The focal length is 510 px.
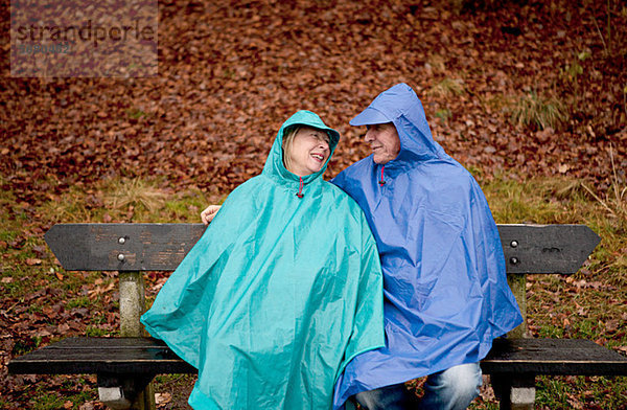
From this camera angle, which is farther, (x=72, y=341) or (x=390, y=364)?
(x=72, y=341)

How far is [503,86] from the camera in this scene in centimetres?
873

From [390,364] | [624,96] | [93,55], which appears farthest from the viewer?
[93,55]

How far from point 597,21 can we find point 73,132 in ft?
32.5

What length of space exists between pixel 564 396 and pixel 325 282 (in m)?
2.08

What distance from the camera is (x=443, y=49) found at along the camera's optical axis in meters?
9.65

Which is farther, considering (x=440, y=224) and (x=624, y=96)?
(x=624, y=96)

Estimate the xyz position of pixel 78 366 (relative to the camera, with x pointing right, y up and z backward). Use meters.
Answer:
(-1.21, -0.83, -2.61)

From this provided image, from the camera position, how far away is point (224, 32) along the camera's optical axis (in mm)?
10539

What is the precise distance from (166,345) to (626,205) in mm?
5019

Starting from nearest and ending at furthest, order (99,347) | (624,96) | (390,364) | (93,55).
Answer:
1. (390,364)
2. (99,347)
3. (624,96)
4. (93,55)

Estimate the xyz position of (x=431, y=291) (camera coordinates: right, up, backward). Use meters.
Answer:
(0.60, -0.44, -2.61)

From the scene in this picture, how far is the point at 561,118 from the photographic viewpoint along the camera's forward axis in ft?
25.7

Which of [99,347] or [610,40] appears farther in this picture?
[610,40]

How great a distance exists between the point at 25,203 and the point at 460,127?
20.5 ft

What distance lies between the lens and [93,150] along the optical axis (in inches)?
307

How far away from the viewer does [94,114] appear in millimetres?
8734

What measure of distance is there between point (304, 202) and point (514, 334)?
1.50 metres

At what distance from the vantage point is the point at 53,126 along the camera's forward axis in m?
8.48

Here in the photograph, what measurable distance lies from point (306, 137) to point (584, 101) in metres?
6.74

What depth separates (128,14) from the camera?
37.5ft

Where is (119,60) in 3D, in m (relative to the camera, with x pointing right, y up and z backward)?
(-3.91, 2.92, -10.25)

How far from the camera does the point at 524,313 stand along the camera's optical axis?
3037mm
